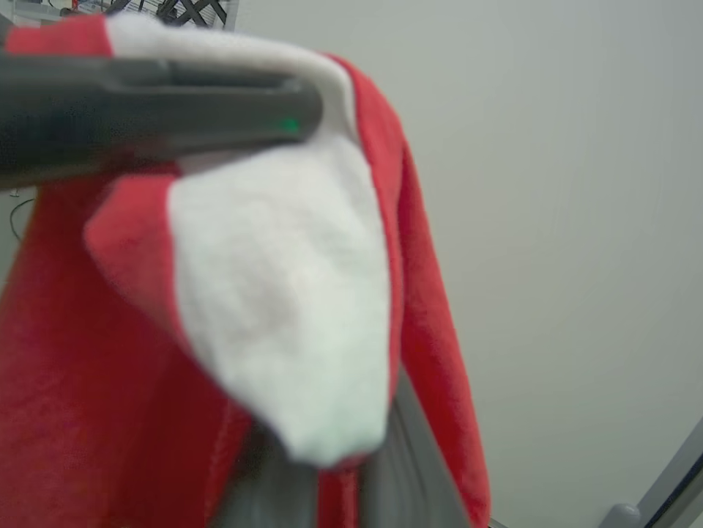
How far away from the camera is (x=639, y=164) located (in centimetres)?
47.4

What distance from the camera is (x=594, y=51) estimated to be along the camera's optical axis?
47.1 cm

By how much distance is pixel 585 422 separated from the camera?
56.1cm

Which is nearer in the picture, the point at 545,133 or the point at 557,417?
the point at 545,133

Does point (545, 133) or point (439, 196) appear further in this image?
point (439, 196)

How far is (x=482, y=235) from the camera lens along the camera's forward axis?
0.58m

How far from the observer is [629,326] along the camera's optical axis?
51.3 cm

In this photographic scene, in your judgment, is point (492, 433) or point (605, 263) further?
point (492, 433)

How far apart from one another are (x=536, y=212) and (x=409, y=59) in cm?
31.4

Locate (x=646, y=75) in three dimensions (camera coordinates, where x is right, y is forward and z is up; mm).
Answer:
(383, 453, 244)

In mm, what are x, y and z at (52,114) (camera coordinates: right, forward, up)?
(-38, 44, 19)

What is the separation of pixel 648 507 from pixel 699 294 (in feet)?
1.14

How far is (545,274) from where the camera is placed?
54.9 centimetres

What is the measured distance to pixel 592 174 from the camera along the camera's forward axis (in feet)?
1.64

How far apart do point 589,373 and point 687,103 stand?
0.39 m

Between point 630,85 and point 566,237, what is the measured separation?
21.3 cm

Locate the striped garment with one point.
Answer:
(287, 292)

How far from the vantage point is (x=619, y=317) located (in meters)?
0.52
